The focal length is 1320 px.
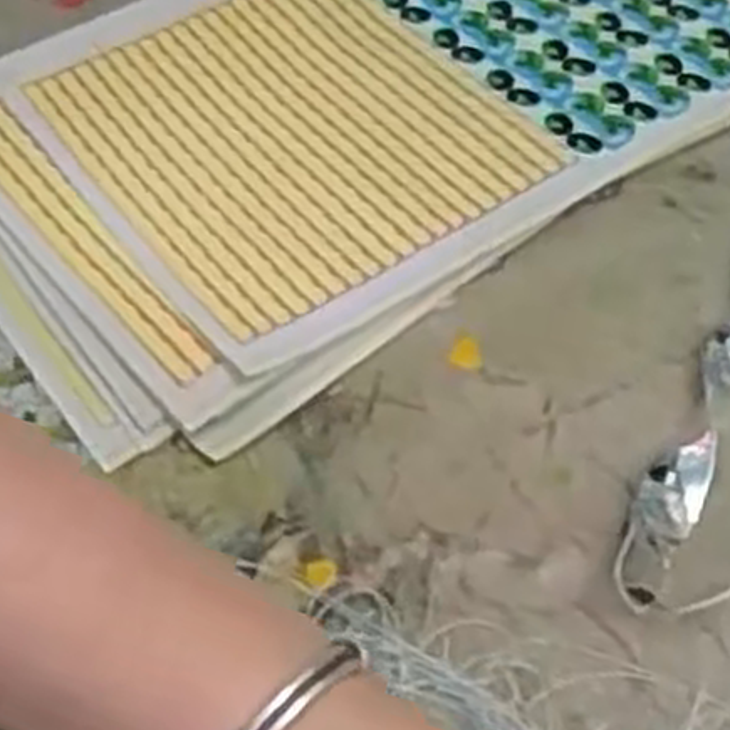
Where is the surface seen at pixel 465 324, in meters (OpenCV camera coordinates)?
(0.041, -0.017, 0.538)

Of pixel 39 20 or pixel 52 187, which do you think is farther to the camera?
pixel 39 20

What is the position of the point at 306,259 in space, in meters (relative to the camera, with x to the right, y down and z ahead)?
(-0.024, -0.044, 0.544)

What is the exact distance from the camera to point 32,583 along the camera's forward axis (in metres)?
0.30

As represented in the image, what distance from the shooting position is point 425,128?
1.946 feet

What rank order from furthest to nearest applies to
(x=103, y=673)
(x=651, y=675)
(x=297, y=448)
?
(x=297, y=448) > (x=651, y=675) > (x=103, y=673)

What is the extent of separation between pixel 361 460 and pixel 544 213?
144 millimetres

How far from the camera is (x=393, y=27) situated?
2.083 ft

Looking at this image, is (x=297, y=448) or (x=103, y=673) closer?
(x=103, y=673)

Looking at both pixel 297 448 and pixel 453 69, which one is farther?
pixel 453 69

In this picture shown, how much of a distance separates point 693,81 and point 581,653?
28.5 centimetres

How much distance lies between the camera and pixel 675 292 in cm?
55.4

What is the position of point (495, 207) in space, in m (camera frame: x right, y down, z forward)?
(0.055, -0.067, 0.557)

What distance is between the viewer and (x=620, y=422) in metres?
0.51

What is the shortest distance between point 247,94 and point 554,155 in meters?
0.14

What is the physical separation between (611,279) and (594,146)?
0.06 meters

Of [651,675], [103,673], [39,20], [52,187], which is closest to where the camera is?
[103,673]

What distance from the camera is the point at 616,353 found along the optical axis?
0.53 meters

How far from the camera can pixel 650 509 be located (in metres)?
0.48

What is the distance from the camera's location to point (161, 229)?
0.56m

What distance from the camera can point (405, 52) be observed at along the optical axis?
62.4 centimetres

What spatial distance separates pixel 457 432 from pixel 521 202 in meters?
0.11

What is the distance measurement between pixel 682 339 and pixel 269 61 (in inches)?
9.22
